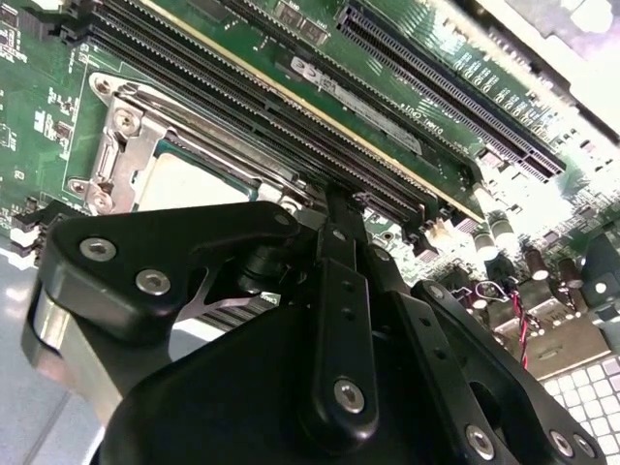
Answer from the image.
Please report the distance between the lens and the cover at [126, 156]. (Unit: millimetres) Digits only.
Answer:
148
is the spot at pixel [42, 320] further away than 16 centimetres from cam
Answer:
No.
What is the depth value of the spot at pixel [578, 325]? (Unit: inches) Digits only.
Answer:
6.3
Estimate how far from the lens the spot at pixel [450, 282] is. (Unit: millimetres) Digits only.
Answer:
178
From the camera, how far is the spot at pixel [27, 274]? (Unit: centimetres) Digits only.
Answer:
19.9
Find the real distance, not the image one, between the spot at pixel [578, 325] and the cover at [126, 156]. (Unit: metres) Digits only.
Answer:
0.198
